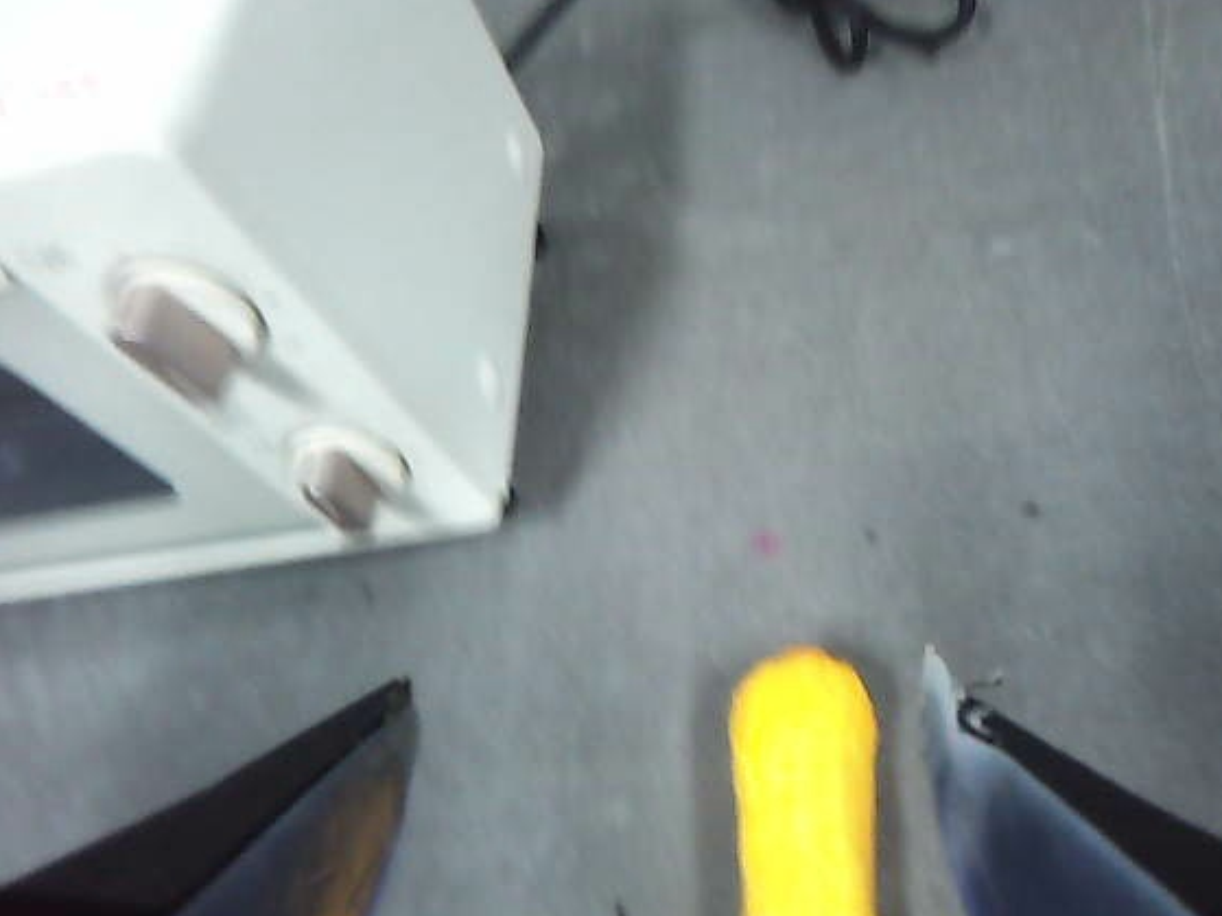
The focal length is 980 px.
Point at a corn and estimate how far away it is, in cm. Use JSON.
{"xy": [807, 834], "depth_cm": 27.2}
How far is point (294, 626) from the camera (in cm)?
39.2
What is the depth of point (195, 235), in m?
0.230
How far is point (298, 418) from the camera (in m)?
0.292
